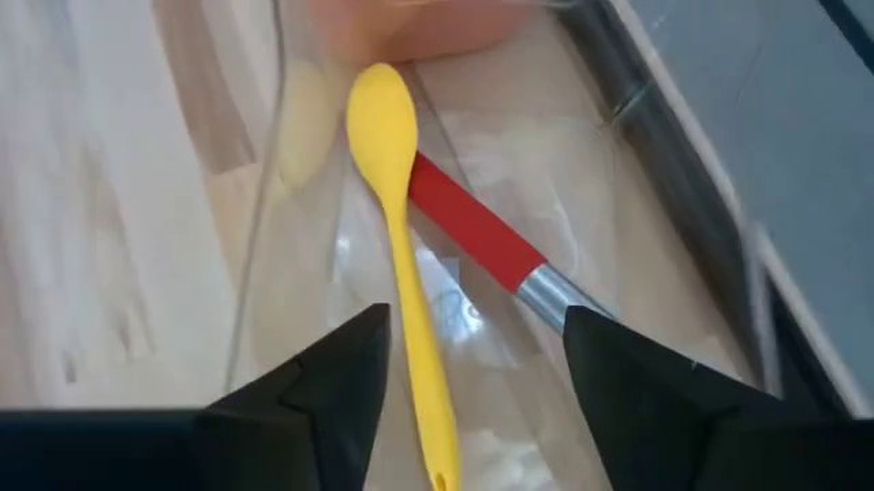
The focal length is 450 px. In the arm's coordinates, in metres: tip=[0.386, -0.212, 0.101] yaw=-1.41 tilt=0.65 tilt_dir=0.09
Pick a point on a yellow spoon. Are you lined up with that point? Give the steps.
Yellow spoon: at (399, 259)
Spot straight below the gripper: (446, 351)
Gap right in the image ≈ -0.023 m
Gap up in the image ≈ 0.040 m
Image right, in the arm's axes = (cos(yaw), sin(yaw)) = (cos(-1.41), sin(-1.41)) = (0.160, -0.987)
Image up, in the arm's axes = (-sin(yaw), cos(yaw)) = (0.987, 0.160)
Move = gap right × image right + gap up × image up = -0.023 × (0.160, -0.987) + 0.040 × (0.987, 0.160) = (0.036, 0.029) m
Target = tip + move = (0.386, -0.212) + (0.036, 0.029) = (0.422, -0.183) m
Length of the move = √(0.036² + 0.029²) = 0.046 m
Lined up (within 0.02 m)? 0.046 ≥ 0.02, so no
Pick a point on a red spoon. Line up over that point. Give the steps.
Red spoon: at (471, 232)
Spot straight below the gripper: (446, 351)
Gap right in the image ≈ 0.008 m
Gap up in the image ≈ 0.047 m
Image right, in the arm's axes = (cos(yaw), sin(yaw)) = (cos(-1.41), sin(-1.41)) = (0.160, -0.987)
Image up, in the arm's axes = (-sin(yaw), cos(yaw)) = (0.987, 0.160)
Move = gap right × image right + gap up × image up = 0.008 × (0.160, -0.987) + 0.047 × (0.987, 0.160) = (0.048, 0.000) m
Target = tip + move = (0.386, -0.212) + (0.048, 0.000) = (0.434, -0.212) m
Length of the move = √(0.048² + 0.000²) = 0.048 m
Lined up before moving (within 0.02 m)? 0.048 ≥ 0.02, so no
